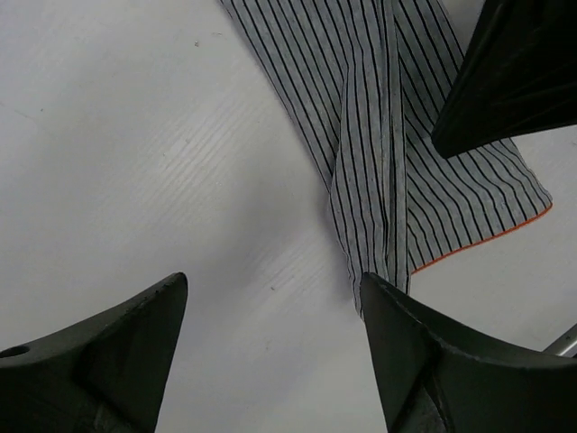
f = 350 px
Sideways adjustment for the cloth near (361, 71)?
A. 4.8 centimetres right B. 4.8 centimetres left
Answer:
A. 4.8 centimetres right
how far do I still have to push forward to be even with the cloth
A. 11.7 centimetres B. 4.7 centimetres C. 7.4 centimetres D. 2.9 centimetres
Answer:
A. 11.7 centimetres
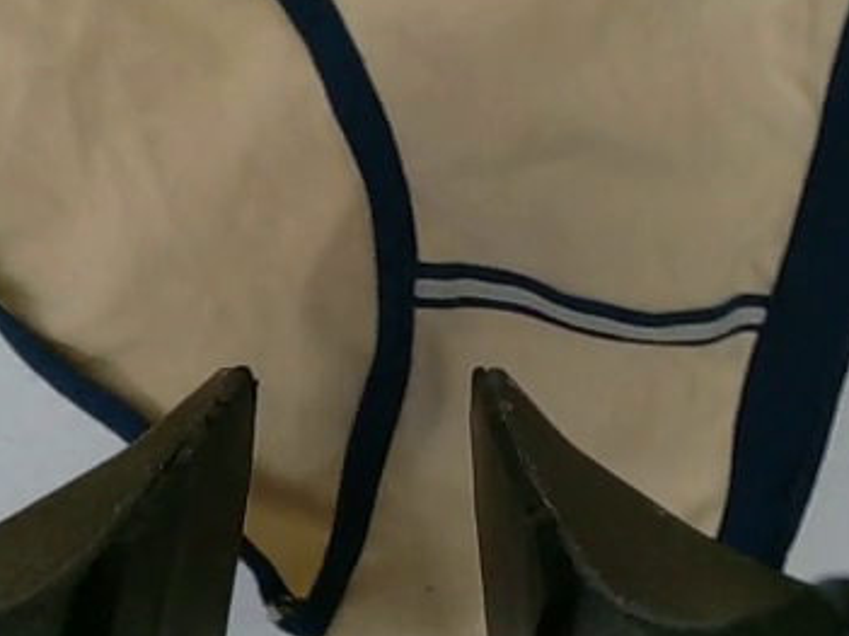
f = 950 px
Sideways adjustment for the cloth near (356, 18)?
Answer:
0.2 centimetres left
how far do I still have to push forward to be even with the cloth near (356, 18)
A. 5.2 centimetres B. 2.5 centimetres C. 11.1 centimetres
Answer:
A. 5.2 centimetres
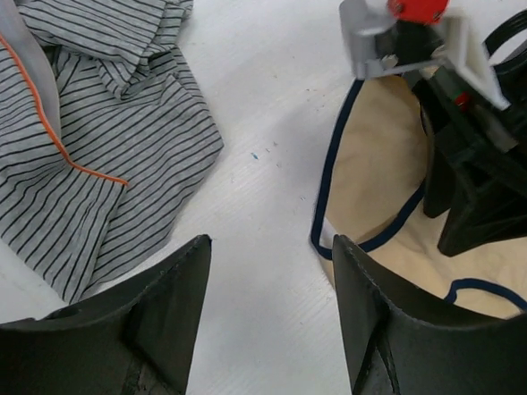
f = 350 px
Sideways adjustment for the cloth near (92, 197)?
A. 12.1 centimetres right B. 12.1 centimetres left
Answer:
B. 12.1 centimetres left
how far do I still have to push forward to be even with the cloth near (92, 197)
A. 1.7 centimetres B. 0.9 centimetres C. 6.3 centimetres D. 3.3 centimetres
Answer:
C. 6.3 centimetres
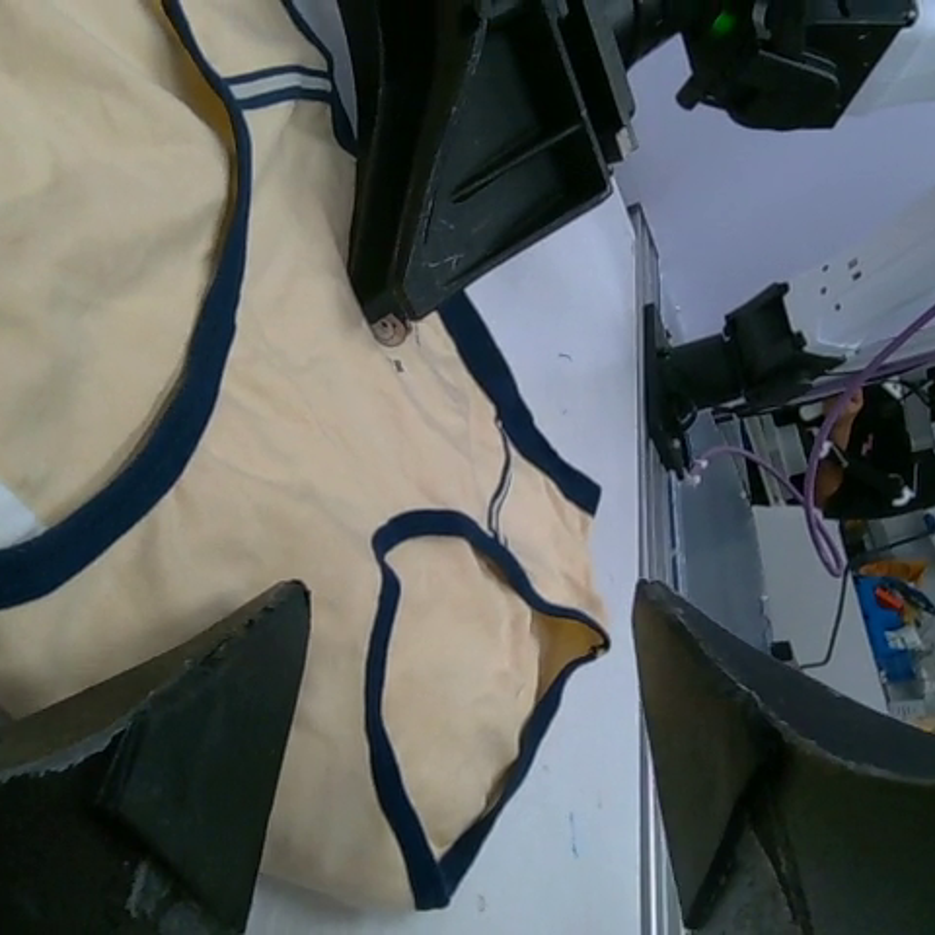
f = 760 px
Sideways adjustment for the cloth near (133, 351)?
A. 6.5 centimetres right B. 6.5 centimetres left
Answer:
B. 6.5 centimetres left
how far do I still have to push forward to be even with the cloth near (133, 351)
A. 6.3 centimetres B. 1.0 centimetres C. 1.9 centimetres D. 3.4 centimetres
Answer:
D. 3.4 centimetres
